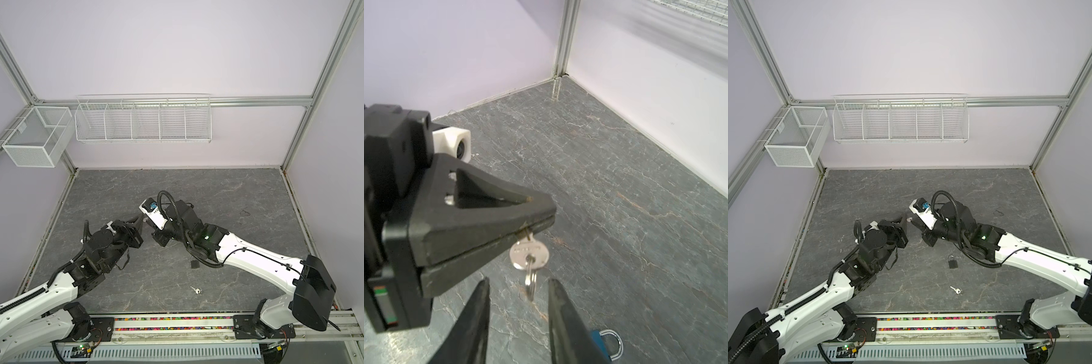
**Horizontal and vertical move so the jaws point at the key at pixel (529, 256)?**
Right 0.7 cm, up 0.4 cm.

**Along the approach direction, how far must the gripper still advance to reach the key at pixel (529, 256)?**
1.6 cm.

